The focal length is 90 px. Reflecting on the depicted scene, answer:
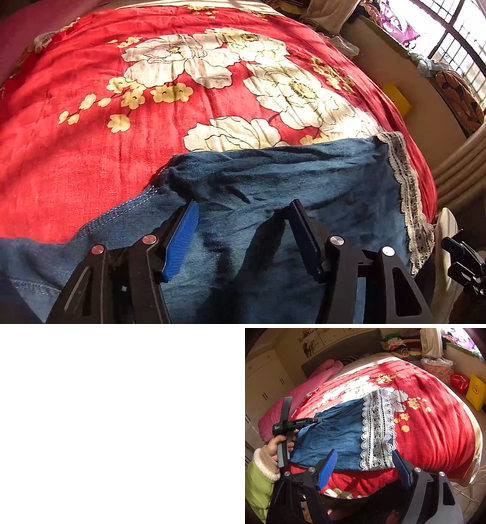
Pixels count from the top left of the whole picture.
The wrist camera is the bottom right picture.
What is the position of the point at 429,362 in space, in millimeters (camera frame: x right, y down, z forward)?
(924, -926, 812)

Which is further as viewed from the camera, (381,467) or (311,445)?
(311,445)

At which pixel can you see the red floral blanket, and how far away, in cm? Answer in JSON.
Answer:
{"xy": [433, 418], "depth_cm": 16.5}

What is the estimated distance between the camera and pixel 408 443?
6.25 inches

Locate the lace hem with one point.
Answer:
(377, 427)

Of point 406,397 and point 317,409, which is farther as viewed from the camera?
point 317,409

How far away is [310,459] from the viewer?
0.211 meters

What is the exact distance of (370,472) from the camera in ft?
0.536

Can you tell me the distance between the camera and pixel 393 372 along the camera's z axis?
1.275 ft

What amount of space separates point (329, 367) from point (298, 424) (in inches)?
59.51

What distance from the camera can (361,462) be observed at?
6.36 inches

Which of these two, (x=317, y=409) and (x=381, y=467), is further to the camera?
(x=317, y=409)

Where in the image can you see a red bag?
[460,382]

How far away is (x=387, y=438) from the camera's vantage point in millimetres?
163

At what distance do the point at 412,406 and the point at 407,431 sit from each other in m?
0.078

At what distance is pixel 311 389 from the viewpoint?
2.449 feet

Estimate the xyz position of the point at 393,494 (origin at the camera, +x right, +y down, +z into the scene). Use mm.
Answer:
(51, 120, 128)

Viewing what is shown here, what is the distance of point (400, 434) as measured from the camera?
0.174 meters

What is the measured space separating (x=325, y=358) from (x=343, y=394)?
208.3 centimetres

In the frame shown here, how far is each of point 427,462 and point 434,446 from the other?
3.4 centimetres
